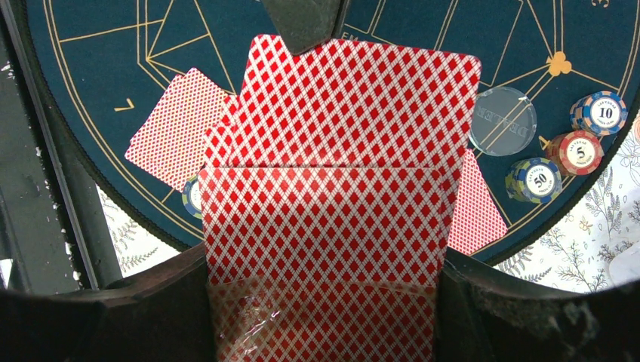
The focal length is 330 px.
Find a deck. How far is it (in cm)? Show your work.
Location: (324, 226)
Opposite edges: (200, 189), (451, 221)
Apparent size = √((451 - 200)² + (221 - 189)²) = 253 px
Real size ≈ 6.7 cm
Distance = focal length × real size / apparent size = 330 × 6.7 / 253 = 8.7 cm
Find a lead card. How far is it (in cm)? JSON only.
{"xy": [362, 98], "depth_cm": 8.3}
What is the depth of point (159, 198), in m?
0.287
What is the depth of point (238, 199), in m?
0.087
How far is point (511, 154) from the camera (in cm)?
29.5
